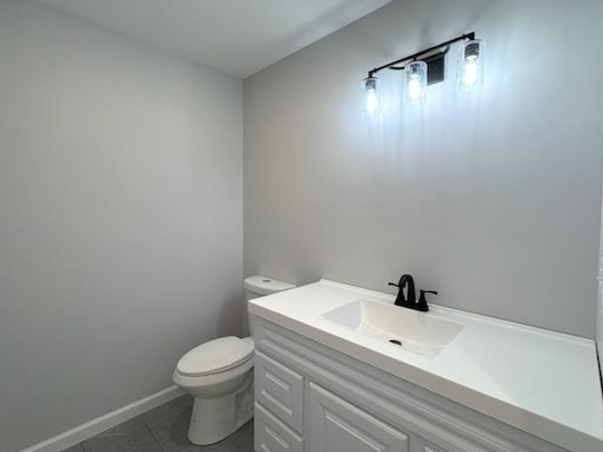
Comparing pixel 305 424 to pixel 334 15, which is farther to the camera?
pixel 334 15

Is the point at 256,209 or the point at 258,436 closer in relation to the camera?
the point at 258,436

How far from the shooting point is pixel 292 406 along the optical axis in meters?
1.27

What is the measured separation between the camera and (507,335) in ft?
3.49

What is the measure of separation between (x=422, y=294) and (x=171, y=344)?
176cm

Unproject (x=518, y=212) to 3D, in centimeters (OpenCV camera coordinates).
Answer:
(88, -6, 110)

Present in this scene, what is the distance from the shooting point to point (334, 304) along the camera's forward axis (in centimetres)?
145

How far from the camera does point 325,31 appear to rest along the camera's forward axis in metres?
1.69

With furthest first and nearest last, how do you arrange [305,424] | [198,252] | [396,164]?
[198,252] → [396,164] → [305,424]

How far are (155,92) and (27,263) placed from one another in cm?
125

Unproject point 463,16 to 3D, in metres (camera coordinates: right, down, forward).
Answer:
(0.72, -0.94, 1.19)

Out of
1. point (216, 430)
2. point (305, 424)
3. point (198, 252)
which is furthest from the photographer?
point (198, 252)

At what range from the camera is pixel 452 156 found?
49.4 inches

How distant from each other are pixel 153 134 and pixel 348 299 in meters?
1.66

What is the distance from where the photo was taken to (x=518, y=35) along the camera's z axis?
106 centimetres

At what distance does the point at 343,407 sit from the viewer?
1.07 metres

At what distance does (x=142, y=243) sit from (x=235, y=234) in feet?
2.31

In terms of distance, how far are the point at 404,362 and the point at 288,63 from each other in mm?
1987

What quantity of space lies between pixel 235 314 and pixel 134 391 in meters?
0.81

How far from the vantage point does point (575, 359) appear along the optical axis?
0.89m

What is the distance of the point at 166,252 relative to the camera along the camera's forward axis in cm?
202

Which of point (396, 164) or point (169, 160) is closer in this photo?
point (396, 164)

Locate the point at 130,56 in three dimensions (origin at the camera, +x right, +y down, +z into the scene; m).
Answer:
(-1.09, -1.09, 1.80)
